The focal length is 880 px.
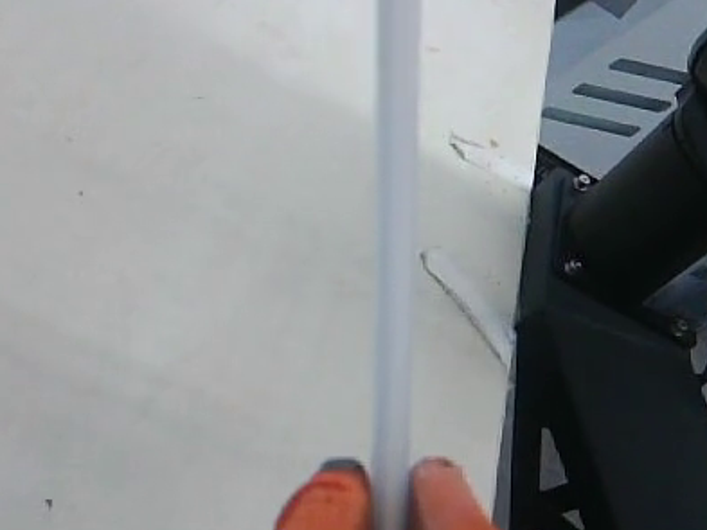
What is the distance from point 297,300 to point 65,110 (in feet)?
0.436

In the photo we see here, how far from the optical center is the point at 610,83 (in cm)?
176.2

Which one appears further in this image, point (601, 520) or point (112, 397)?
point (601, 520)

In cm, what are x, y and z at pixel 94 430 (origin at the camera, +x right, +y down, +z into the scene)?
(-9.1, 5.8, 31.5)

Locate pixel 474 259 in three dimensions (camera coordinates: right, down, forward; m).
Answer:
(0.063, -0.003, 0.461)

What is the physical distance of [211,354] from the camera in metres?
0.356

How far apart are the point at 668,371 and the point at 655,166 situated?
0.110 m

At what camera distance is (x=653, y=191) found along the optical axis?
1.369ft

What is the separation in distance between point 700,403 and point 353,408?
20.0cm

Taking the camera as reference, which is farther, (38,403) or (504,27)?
(504,27)

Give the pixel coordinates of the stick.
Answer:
(394, 166)

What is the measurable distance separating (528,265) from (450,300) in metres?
0.057

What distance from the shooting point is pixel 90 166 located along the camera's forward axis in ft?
1.271

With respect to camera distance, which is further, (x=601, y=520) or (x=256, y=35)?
(x=256, y=35)

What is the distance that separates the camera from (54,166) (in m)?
0.379

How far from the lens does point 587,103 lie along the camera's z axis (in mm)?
1812

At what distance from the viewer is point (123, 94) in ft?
1.388

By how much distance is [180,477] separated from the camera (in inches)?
12.55
